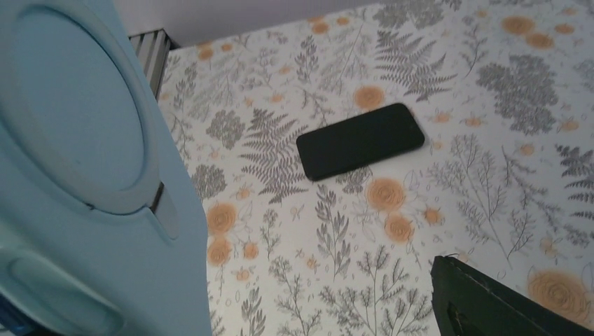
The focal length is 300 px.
Q1. Please find the distance between the black phone and the gripper's fingertips. In inches, please. Number only.
A1. 11.9

